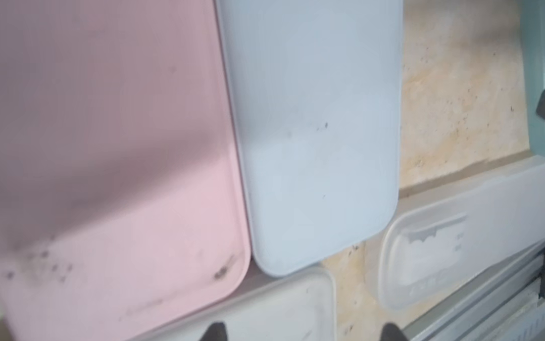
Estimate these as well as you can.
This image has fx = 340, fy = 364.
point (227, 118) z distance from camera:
13 centimetres.
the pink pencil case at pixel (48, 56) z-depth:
10 centimetres.
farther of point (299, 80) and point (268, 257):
Point (268, 257).
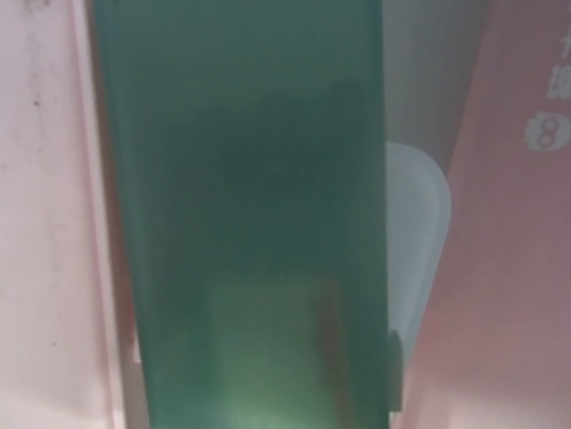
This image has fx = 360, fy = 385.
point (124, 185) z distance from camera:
9 centimetres.
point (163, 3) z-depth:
9 centimetres.
